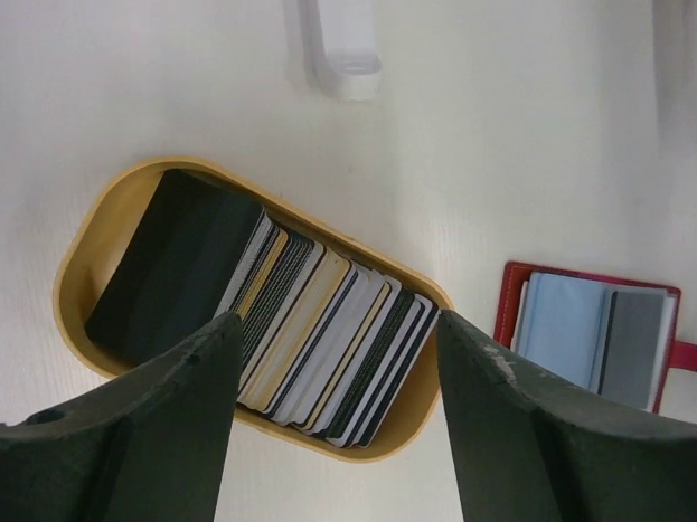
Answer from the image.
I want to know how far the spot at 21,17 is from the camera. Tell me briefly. The spot at 21,17 sits about 8.5 in away.
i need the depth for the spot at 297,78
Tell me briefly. Somewhere near 10.1 in.
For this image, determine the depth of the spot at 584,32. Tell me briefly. Approximately 12.5 in.
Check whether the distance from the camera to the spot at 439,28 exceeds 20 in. No
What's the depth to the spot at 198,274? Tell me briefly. 8.3 in from the camera.
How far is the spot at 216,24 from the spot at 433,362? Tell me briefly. approx 8.3 in
